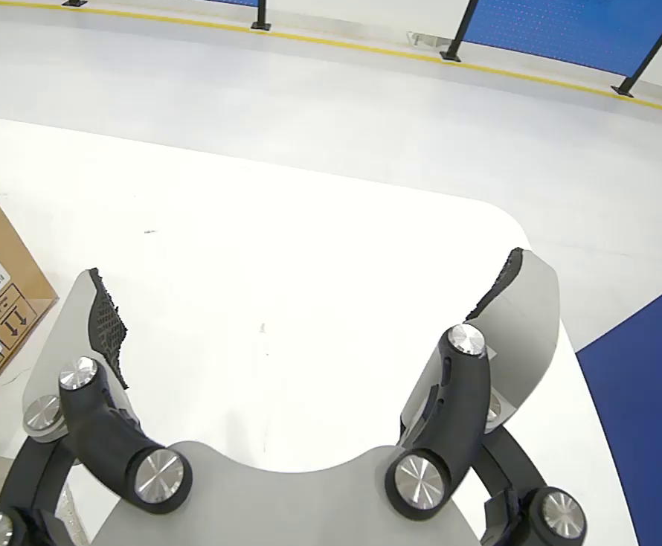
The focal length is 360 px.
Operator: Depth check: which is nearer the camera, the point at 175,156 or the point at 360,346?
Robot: The point at 360,346
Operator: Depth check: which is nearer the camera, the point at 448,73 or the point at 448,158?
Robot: The point at 448,158
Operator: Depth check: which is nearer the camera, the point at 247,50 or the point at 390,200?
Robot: The point at 390,200
